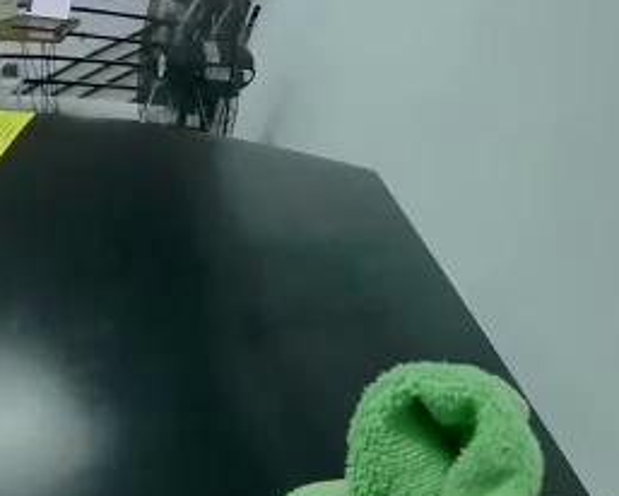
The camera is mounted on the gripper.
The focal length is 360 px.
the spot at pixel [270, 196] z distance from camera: 284 mm
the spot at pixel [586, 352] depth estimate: 350 mm
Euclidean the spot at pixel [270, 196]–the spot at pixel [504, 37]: 503 mm
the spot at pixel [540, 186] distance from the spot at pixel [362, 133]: 476 mm
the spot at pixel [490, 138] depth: 528 mm
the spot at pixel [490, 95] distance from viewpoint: 533 mm
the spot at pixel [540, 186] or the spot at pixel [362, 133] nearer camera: The spot at pixel [540, 186]
